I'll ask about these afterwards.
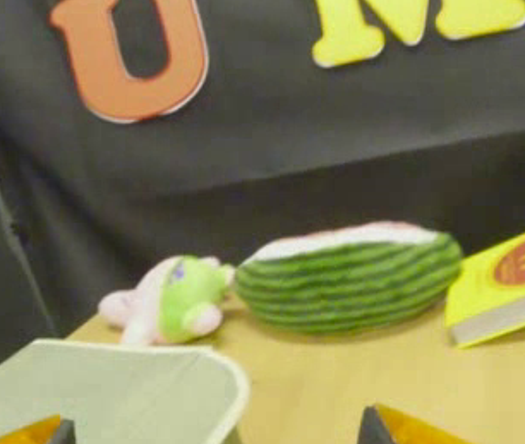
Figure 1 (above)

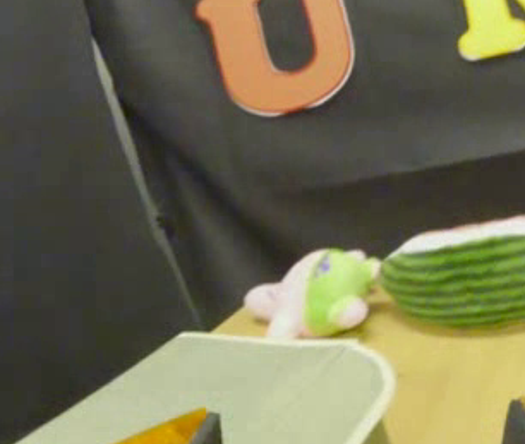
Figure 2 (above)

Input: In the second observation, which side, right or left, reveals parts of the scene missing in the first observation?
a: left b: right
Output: a
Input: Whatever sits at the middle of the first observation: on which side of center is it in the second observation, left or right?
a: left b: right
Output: b
